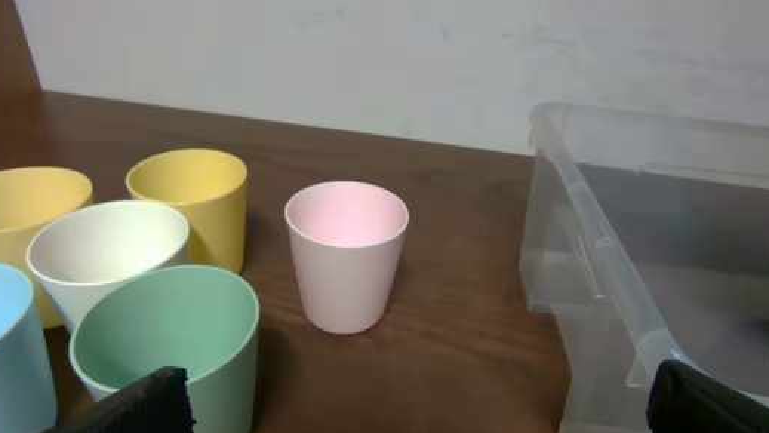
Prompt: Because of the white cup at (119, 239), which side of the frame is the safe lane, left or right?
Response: right

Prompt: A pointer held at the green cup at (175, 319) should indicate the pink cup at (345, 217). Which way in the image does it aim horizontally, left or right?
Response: right

